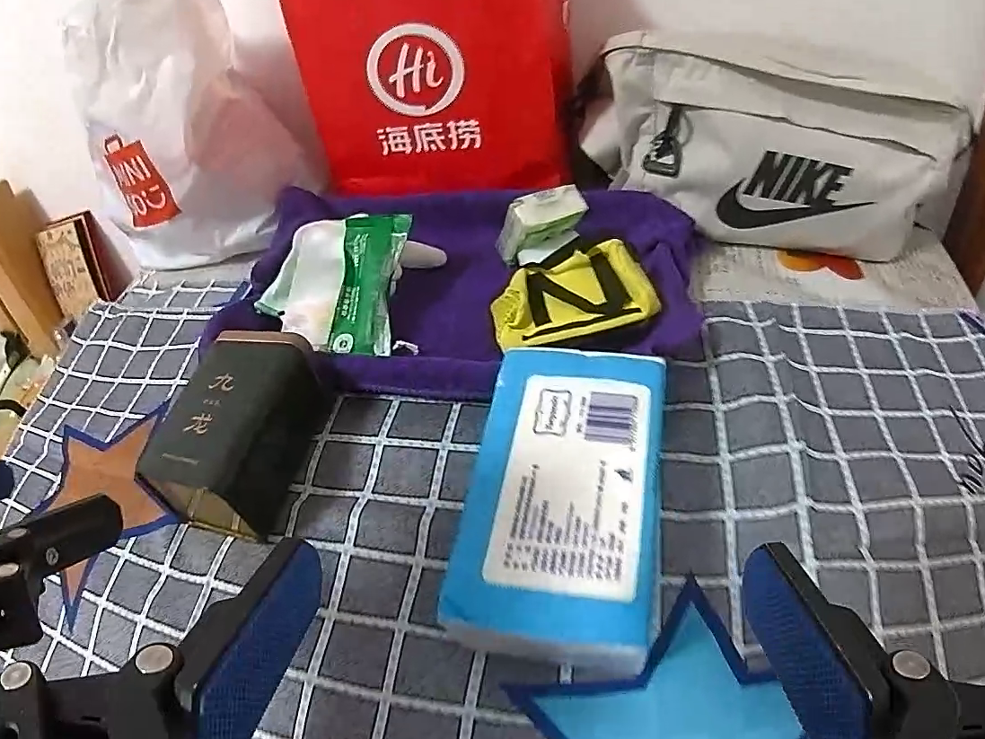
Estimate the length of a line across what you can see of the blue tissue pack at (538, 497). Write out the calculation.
Actual span ≈ 8.8 cm
Edge pixels: (469, 485), (659, 520)
Span in pixels = √((659 − 469)² + (520 − 485)²) = 193 px
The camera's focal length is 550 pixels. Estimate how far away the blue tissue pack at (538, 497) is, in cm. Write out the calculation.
Depth = focal length × actual span ÷ span in pixels = 550 × 8.8 ÷ 193 = 25.1 cm
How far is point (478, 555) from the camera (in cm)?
23.2
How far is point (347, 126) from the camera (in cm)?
44.5
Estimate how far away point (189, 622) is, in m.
0.261
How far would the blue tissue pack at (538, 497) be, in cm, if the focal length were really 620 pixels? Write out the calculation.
Depth = focal length × actual span ÷ span in pixels = 620 × 8.8 ÷ 193 = 28.3 cm
